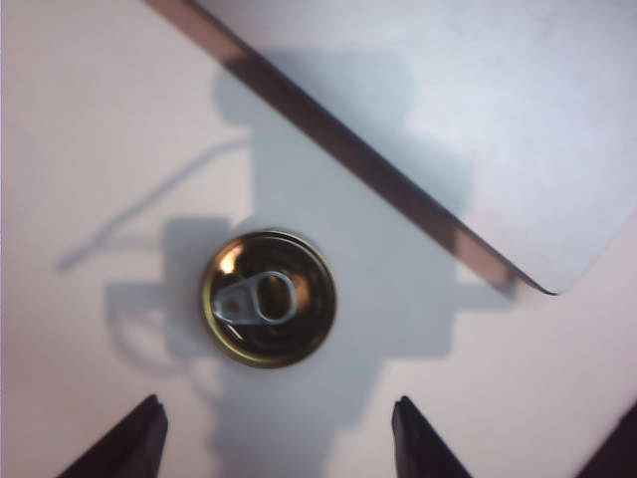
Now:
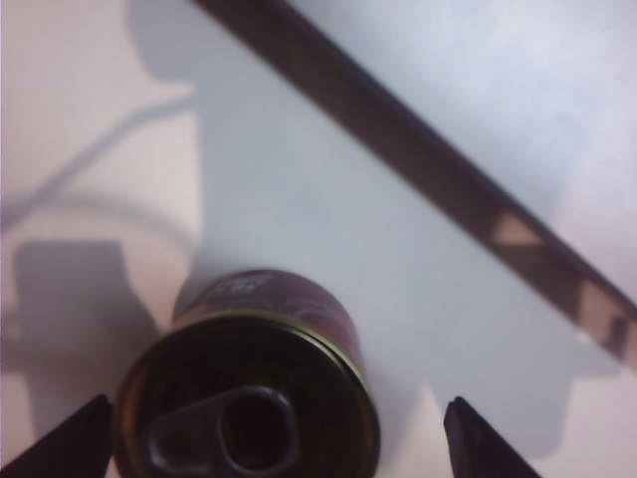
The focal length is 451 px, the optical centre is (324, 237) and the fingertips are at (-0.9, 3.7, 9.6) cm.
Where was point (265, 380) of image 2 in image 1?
[278, 270]
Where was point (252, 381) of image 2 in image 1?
[272, 270]
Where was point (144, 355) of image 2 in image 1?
[215, 255]
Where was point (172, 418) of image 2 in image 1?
[229, 290]
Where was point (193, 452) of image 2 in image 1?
[240, 310]
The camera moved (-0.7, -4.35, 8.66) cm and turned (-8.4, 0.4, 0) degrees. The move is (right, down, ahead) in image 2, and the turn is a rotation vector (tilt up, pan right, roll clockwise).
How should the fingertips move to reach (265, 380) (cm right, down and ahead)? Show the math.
In image 1: (278, 270)
Lens distortion: small
Without the rotation = (278, 270) rotated by (8.4, -0.4, 0) degrees = (275, 204)
Disparity in y = 204 - 380 = -176 px
Pixels from centre = 204 - 237 = -33 px
Depth = (focal length · move down - pixels from centre · move ahead) / disparity = (451 · (-4.35) - (-33) · 8.66) / (-176) = (-1961.85 - (-285.78)) / (-176) = -1676.07 / (-176) = 9.5 cm
Right of the camera = (x - centre x) · depth / focal length = (265 - 324) · 9.5 / 451 = -1.2 cm
Down from the camera = (y - centre y) · depth / focal length = (380 - 237) · 9.5 / 451 = 3.0 cm
From the fingertips = (right, down, depth) - fingertips = (-1.2, 3.0, 9.5) - (-0.9, 3.7, 9.6) = (-0.3, -0.7, -0.1) cm
Between the fingers? yes
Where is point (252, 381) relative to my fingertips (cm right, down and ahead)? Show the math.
In image 1: (272, 270)
Lens distortion: small
Without the rotation = (272, 270) rotated by (8.4, -0.4, 0) degrees = (269, 204)
Disparity in y = 204 - 381 = -177 px
Pixels from centre = 204 - 237 = -33 px
Depth = (focal length · move down - pixels from centre · move ahead) / disparity = (451 · (-4.35) - (-33) · 8.66) / (-177) = (-1961.85 - (-285.78)) / (-177) = -1676.07 / (-177) = 9.5 cm
Right of the camera = (x - centre x) · depth / focal length = (252 - 324) · 9.5 / 451 = -1.5 cm
Down from the camera = (y - centre y) · depth / focal length = (381 - 237) · 9.5 / 451 = 3.0 cm
From the fingertips = (right, down, depth) - fingertips = (-1.5, 3.0, 9.5) - (-0.9, 3.7, 9.6) = (-0.6, -0.7, -0.1) cm
Between the fingers? yes
